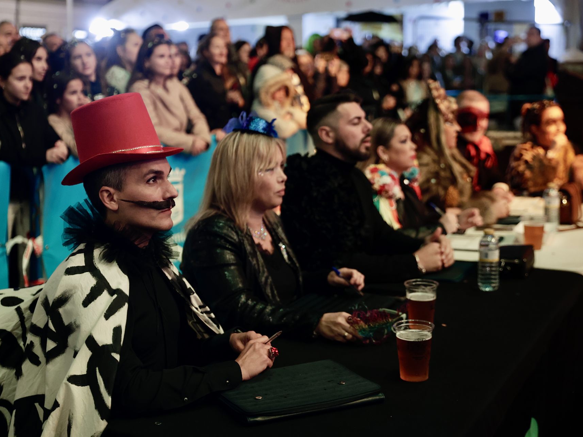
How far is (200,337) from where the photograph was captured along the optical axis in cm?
201

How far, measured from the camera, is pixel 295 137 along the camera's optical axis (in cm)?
571

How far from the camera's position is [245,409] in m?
1.52

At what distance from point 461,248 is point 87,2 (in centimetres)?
1096

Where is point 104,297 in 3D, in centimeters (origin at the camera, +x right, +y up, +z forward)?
(-46, -19, 159)

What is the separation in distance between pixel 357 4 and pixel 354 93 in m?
4.27

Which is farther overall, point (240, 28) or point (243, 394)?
point (240, 28)

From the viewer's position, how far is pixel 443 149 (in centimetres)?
449

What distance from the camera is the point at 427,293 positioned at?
7.25ft

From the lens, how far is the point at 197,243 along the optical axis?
92.1 inches

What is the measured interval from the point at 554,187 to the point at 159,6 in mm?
5660

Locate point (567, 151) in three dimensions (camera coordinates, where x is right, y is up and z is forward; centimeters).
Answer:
(225, 54, 537)

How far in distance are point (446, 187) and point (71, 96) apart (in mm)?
2554

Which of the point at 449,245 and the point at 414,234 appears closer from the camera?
the point at 449,245

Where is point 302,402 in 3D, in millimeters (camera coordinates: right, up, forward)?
(27, -440, 1563)

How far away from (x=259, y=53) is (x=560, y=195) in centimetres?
352

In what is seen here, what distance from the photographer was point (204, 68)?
5244 mm

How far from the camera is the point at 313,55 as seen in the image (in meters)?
7.54

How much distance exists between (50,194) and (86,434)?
2.55 m

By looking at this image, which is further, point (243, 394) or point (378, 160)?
point (378, 160)

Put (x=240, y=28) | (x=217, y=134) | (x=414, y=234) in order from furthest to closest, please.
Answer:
1. (x=240, y=28)
2. (x=217, y=134)
3. (x=414, y=234)

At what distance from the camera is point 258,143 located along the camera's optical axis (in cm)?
246

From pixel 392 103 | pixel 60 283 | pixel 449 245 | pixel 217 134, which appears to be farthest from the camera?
pixel 392 103
